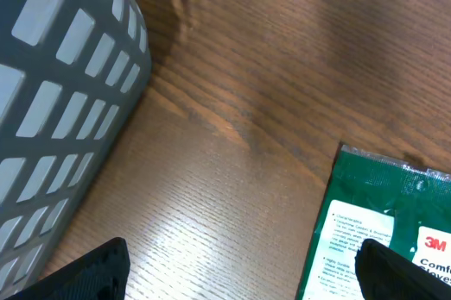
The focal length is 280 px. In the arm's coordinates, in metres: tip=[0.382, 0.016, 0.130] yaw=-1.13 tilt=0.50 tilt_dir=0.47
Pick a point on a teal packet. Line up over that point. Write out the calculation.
Teal packet: at (435, 215)
Spot straight below the gripper: (241, 203)
Gap right in the image ≈ 0.150 m
Gap up in the image ≈ -0.005 m
Image right, in the arm's axes = (cos(yaw), sin(yaw)) = (cos(-1.13), sin(-1.13)) = (0.427, -0.904)
Image up, in the arm's axes = (-sin(yaw), cos(yaw)) = (0.904, 0.427)
Move = gap right · image right + gap up · image up = 0.150 · (0.427, -0.904) + (-0.005) · (0.904, 0.427) = (0.060, -0.138) m
Target = tip + move = (0.382, 0.016) + (0.060, -0.138) = (0.442, -0.122) m
Length of the move = √(0.060² + (-0.138)²) = 0.150 m
Lined up already (within 0.02 m)? 0.150 ≥ 0.02, so no
